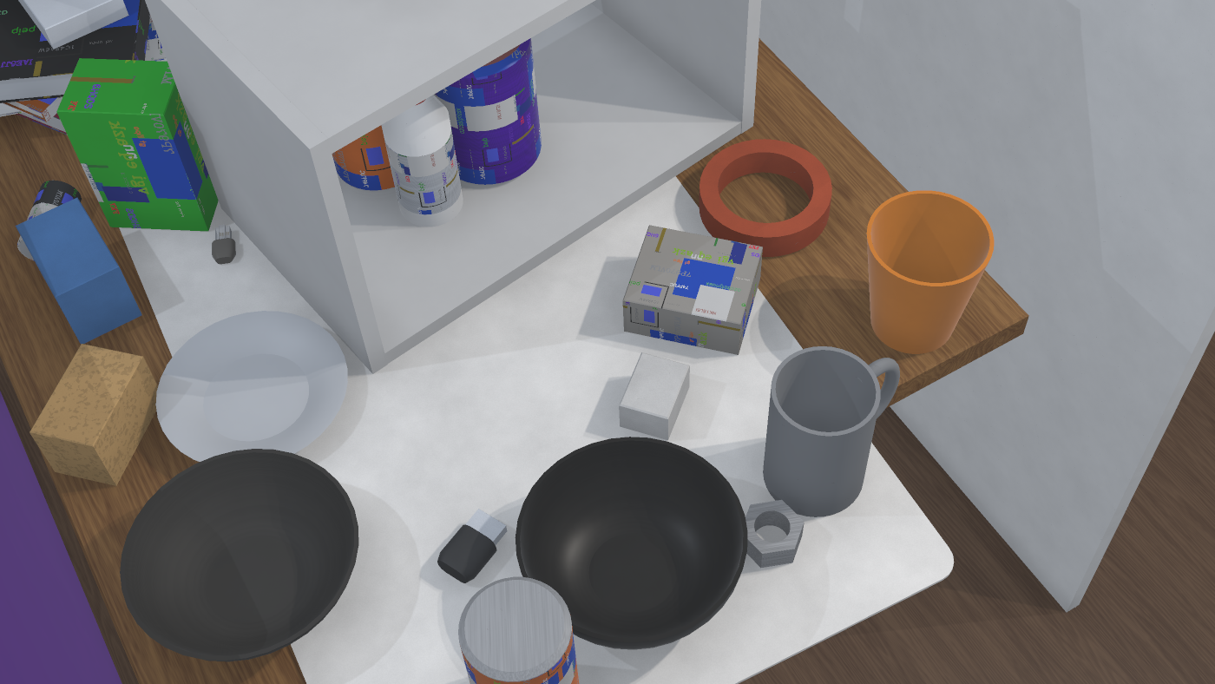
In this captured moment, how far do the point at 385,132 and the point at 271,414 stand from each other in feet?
0.745

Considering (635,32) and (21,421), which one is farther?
(21,421)

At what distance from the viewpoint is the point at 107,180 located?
116.3 centimetres

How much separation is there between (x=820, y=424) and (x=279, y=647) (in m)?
0.403

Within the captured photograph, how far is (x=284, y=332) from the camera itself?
1.126m

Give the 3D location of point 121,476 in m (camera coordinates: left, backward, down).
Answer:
(0.352, -1.071, 0.097)

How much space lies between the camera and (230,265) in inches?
46.60

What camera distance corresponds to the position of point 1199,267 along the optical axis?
1.300 meters

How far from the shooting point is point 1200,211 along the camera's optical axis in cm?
126.7

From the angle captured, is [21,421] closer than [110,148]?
No

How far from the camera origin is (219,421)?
109.0 cm

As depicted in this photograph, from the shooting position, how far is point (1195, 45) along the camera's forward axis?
118.6 cm

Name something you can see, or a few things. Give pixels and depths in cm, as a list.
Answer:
- plug [471, 547]: 100.5 cm

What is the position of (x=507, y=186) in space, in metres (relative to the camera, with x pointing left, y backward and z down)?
(0.082, -1.206, -0.127)

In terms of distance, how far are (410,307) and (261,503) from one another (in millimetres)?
193

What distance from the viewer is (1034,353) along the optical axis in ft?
5.255

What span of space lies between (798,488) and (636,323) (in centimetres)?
19.3

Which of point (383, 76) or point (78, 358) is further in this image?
point (78, 358)
